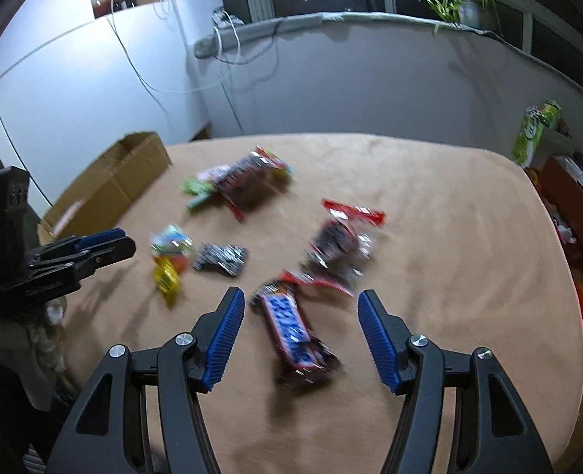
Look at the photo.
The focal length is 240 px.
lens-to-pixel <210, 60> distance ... 59.0 cm
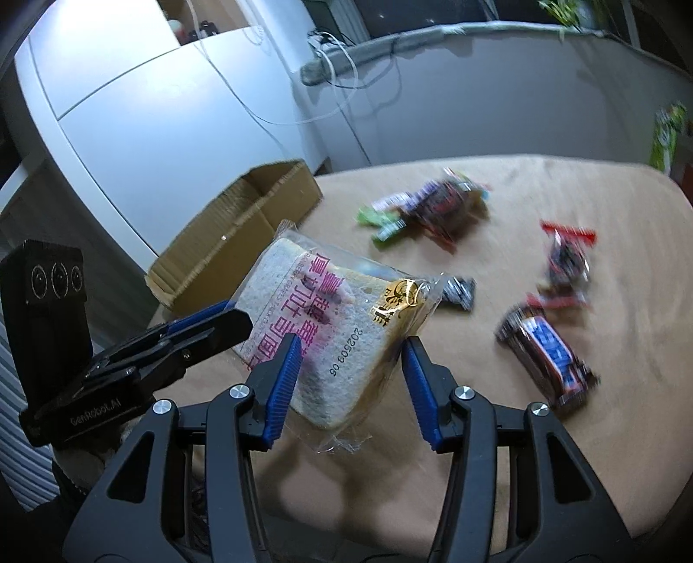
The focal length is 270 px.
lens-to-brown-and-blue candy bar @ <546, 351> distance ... 12.3 cm
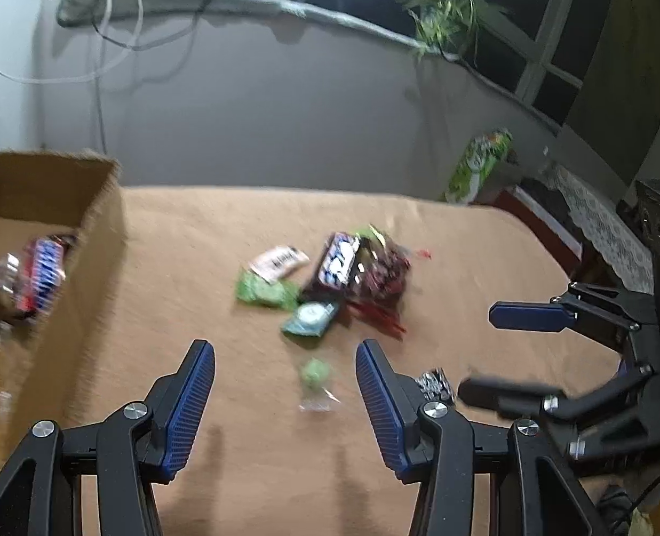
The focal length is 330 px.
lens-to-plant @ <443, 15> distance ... 54.2 cm
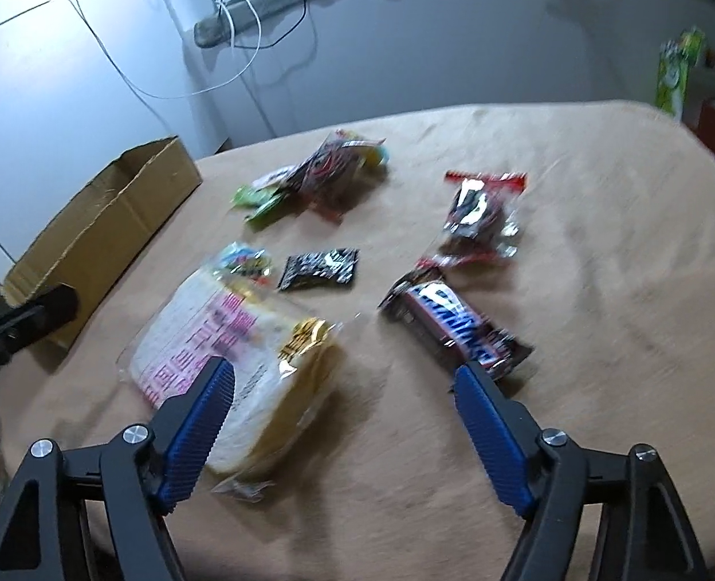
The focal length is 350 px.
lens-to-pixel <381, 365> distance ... 17.4 cm
